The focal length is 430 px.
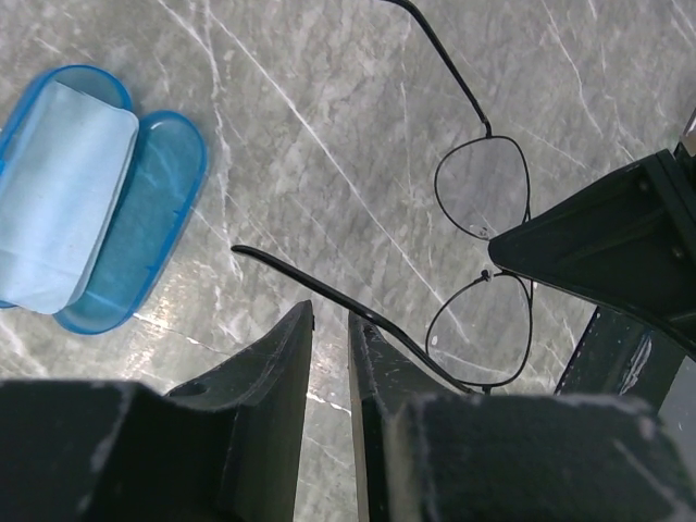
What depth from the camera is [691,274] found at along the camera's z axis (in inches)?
6.44

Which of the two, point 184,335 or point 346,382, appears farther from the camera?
point 346,382

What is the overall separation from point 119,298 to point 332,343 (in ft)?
0.531

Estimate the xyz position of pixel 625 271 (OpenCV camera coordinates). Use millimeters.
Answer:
(118, 3, 178)

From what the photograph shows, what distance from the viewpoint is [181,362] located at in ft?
1.043

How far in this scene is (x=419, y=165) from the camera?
349 millimetres

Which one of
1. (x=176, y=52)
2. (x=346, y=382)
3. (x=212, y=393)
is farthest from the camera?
(x=346, y=382)

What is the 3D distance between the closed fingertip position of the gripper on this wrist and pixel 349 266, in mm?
193

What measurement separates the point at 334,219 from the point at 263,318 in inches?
3.73

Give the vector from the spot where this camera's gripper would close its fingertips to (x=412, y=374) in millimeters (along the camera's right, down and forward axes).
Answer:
(19, 5, -63)

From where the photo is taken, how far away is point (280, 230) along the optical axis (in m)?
0.327

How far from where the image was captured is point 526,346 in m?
0.385

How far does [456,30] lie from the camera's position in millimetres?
348

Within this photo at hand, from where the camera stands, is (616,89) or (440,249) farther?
(616,89)

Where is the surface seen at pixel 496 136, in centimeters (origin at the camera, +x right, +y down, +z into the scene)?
(12.8, -10.9, 36.3)

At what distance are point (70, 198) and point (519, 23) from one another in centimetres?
37.7

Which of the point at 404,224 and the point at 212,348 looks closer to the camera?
the point at 212,348

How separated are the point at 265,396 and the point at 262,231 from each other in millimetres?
263

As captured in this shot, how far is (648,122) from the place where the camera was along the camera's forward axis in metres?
0.398

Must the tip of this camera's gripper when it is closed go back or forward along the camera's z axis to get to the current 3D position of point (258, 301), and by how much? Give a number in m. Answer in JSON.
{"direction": "forward", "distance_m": 0.178}

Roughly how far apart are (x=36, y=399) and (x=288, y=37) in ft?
1.109

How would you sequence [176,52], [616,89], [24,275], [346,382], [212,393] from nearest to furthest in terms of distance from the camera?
[212,393] → [24,275] → [176,52] → [346,382] → [616,89]

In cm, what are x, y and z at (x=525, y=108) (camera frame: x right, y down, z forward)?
(15.6, -13.5, 36.8)

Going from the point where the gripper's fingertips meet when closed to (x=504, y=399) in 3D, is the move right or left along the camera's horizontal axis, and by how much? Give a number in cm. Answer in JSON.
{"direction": "right", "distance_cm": 1.8}

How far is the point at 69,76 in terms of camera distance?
255 mm

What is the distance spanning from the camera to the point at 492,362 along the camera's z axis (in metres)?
0.378

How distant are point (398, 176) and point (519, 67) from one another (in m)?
0.146
